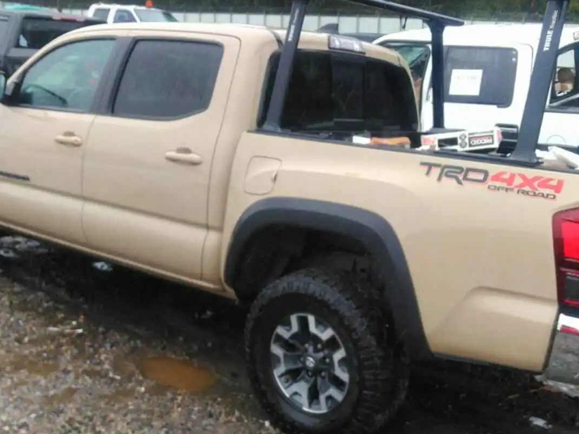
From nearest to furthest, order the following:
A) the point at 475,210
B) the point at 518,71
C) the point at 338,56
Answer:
the point at 475,210 < the point at 338,56 < the point at 518,71

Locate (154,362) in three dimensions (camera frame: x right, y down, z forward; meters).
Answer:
(-0.78, 0.85, 4.30)

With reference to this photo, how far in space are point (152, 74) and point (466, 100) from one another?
13.0 ft

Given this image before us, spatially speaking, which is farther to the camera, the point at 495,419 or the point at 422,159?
the point at 495,419

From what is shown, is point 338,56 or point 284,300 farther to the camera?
point 338,56

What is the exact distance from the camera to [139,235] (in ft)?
13.3

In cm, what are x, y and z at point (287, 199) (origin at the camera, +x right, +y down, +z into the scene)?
(-1, -8, 337)

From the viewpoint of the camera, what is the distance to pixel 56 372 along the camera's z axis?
4.08m

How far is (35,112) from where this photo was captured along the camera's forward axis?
4643 mm

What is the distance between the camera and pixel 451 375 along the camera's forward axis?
4.36m

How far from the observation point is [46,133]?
178 inches

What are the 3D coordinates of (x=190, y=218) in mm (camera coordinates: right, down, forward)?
(-505, 11, 3814)

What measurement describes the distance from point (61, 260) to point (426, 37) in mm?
4496

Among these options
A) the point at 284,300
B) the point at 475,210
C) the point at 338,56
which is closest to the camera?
the point at 475,210

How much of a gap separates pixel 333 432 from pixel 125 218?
1675mm

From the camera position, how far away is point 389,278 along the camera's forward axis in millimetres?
3097

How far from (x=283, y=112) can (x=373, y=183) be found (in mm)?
835

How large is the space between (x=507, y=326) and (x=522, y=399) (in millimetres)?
1479

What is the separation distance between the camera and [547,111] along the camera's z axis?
6.18 m

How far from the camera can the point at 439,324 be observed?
2996 millimetres

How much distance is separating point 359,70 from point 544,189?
6.07ft

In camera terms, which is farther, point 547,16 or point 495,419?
point 495,419

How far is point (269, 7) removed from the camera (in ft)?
132
